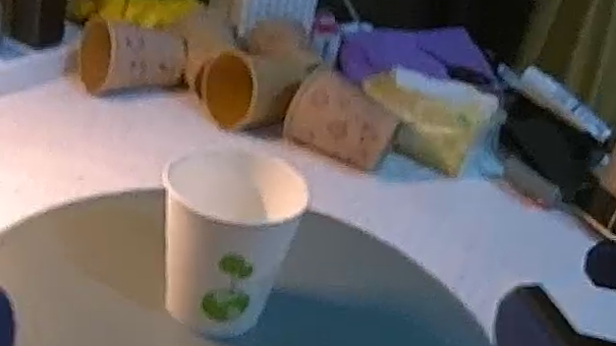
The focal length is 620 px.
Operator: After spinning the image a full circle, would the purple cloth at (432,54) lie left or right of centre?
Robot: right
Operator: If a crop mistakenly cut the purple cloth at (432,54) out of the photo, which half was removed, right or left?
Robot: right
